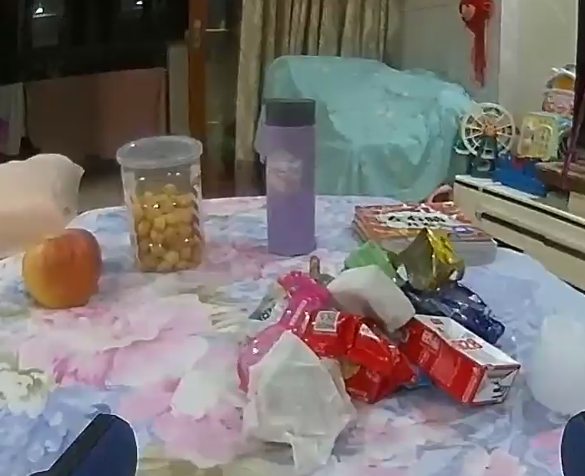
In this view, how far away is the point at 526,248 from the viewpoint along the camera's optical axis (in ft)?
5.864

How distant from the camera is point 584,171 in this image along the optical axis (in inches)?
63.02

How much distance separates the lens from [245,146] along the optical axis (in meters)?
2.892

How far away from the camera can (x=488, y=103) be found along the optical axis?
6.836 ft

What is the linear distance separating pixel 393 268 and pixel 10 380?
0.339 meters

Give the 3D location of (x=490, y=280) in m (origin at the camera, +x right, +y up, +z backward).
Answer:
(0.228, -0.048, -0.566)

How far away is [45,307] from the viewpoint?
1.655 ft

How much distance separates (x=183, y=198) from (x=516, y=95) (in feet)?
6.838

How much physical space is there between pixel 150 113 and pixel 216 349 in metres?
3.756

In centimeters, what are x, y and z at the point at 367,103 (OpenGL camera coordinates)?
(34.0, 63.1, -233.7)

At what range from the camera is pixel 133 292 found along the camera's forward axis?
1.813ft

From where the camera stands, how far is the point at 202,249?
2.119 feet

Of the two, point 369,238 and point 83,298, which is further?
point 369,238

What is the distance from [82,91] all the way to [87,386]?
149.20 inches

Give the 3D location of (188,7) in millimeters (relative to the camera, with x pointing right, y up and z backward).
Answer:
(-629, 1344, -2764)

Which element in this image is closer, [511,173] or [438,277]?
[438,277]

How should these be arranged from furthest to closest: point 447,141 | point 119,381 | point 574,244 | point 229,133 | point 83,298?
point 229,133 → point 447,141 → point 574,244 → point 83,298 → point 119,381

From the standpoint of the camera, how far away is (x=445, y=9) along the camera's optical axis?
257.9cm

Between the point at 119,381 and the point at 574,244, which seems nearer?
the point at 119,381

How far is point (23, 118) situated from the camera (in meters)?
3.542

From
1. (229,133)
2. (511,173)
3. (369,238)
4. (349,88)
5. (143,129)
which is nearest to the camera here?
(369,238)

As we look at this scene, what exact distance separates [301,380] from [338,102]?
2.181 m

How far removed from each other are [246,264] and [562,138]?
1654 millimetres
